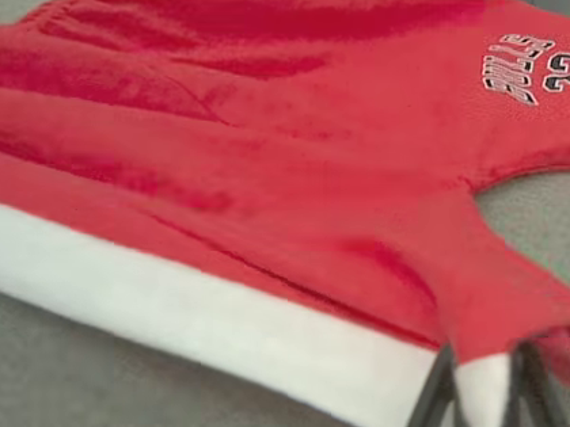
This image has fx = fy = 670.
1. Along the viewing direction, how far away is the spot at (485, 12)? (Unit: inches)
roughly 13.6 in
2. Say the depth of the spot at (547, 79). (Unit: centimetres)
roughly 30.5 cm
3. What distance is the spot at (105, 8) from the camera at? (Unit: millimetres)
roughly 354 mm
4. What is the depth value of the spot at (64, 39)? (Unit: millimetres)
roughly 353 mm
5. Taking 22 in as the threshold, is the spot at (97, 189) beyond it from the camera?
no
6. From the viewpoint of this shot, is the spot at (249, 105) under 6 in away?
no
